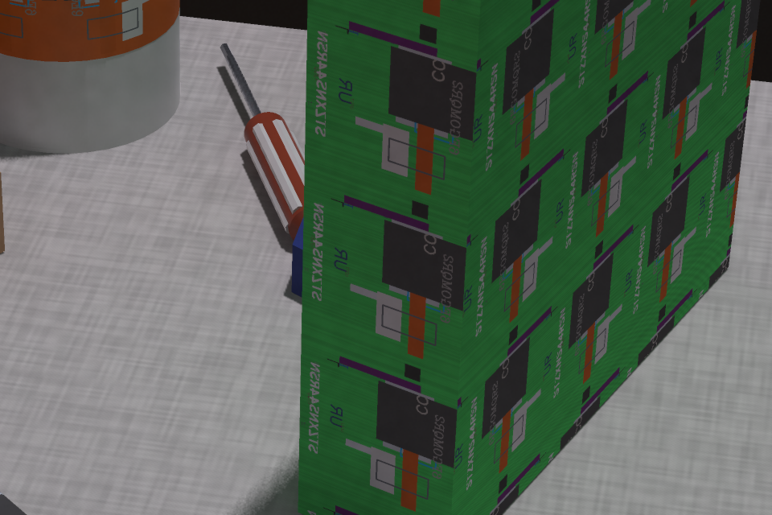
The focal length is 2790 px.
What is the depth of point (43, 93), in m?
1.051
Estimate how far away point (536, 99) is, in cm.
80.8
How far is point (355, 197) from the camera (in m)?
0.810
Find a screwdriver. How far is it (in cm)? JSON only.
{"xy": [273, 154], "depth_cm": 103.6}
